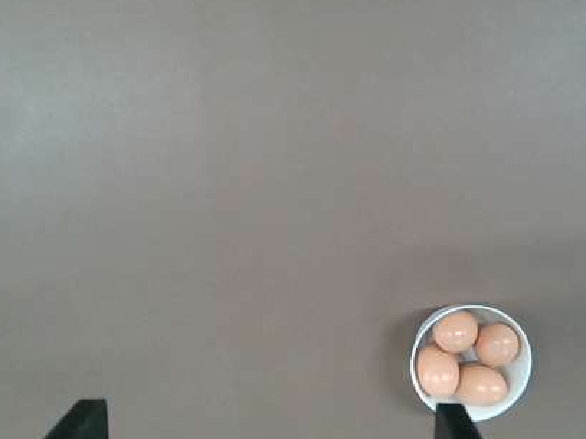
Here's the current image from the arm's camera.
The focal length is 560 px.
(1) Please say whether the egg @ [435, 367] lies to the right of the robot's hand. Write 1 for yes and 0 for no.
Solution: 1
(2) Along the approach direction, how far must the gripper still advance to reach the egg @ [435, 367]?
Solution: 14.0 in
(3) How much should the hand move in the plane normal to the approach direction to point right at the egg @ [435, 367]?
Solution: right by 5.2 in / down by 5.2 in
